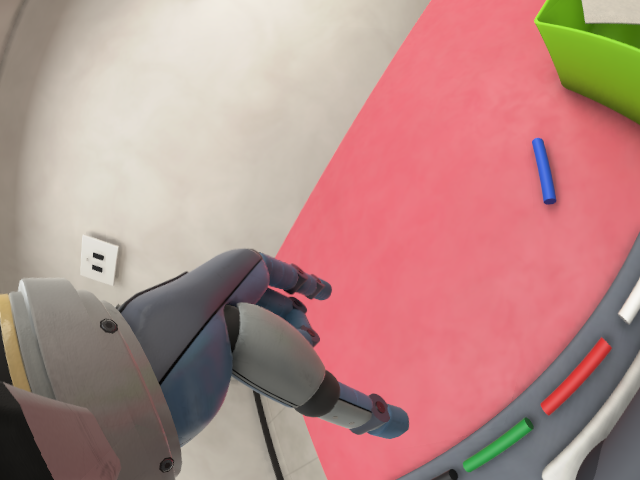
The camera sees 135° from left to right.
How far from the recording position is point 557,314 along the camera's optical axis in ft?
0.615

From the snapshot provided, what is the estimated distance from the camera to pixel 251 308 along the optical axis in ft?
0.264

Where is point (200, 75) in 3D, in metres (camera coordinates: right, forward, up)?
(-0.548, 1.008, 0.754)

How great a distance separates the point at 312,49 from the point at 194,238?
1.181m

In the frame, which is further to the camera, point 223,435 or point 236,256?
point 223,435

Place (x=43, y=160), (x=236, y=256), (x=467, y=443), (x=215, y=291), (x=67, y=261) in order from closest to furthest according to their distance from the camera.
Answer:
(x=215, y=291) → (x=236, y=256) → (x=467, y=443) → (x=43, y=160) → (x=67, y=261)

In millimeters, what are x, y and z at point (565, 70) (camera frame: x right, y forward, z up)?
(284, 178, 196)

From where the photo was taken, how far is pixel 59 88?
730 millimetres

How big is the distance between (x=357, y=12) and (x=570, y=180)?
1.393 m

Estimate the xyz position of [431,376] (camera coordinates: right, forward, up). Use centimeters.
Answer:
(13.6, 28.4, -16.6)

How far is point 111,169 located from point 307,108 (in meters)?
1.053

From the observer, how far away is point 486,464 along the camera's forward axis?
171mm

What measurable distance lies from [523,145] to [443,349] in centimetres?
27.2

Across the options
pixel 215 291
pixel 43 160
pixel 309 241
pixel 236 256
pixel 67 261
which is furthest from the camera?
pixel 67 261

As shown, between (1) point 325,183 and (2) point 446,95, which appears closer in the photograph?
(2) point 446,95

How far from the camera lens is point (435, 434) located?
245 mm

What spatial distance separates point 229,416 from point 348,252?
215.8cm

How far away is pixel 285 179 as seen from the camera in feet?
4.701

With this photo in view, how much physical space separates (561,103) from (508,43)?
0.169 m

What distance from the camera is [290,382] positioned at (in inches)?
2.94

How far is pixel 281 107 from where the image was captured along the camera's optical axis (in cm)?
122.2

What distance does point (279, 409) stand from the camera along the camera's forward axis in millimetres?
1839

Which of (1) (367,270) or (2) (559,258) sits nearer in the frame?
(2) (559,258)
